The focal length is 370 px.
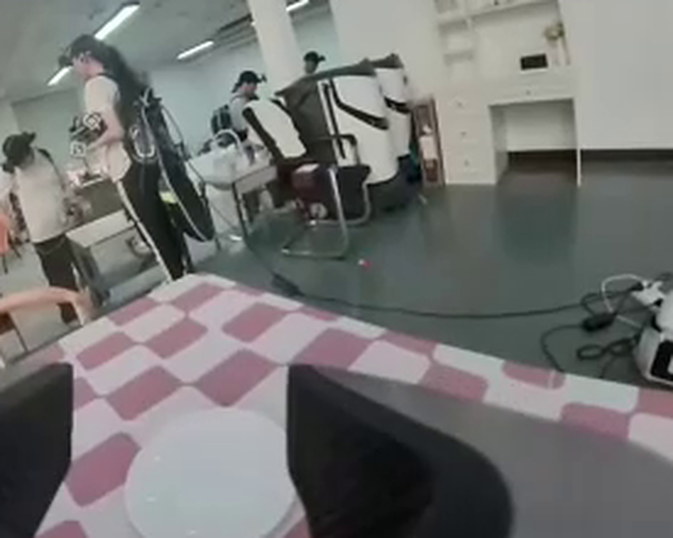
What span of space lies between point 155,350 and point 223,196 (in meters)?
2.595

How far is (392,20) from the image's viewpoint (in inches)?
119.22

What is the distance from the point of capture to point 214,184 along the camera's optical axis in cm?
269.2

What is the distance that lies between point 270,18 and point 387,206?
71.58 inches

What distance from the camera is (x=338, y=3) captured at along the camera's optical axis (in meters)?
3.160

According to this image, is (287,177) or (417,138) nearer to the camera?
(287,177)

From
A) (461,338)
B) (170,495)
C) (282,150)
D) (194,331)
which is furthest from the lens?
(282,150)

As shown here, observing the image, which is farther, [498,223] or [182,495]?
[498,223]

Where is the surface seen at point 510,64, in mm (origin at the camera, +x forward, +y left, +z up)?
(2832, -1509, 1515)

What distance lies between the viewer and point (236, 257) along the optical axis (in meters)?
2.500

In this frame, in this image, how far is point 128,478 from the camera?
0.304 meters

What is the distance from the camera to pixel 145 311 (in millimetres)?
562

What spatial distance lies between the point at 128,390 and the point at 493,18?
3.468 m

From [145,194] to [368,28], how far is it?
2.771 meters

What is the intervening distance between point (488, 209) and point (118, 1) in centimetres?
408.0

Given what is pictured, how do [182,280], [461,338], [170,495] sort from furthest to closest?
[461,338]
[182,280]
[170,495]

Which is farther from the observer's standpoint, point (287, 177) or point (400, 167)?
point (400, 167)

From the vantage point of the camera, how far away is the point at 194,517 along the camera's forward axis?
28.0 centimetres

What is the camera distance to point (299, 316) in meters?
0.531

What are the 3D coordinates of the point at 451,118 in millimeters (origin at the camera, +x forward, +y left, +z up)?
(2806, -921, 1078)

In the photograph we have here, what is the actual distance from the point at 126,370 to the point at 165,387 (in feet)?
0.248

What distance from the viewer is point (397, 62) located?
9.984 ft

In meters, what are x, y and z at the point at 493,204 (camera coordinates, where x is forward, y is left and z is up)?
(2.632, -1.075, 0.399)
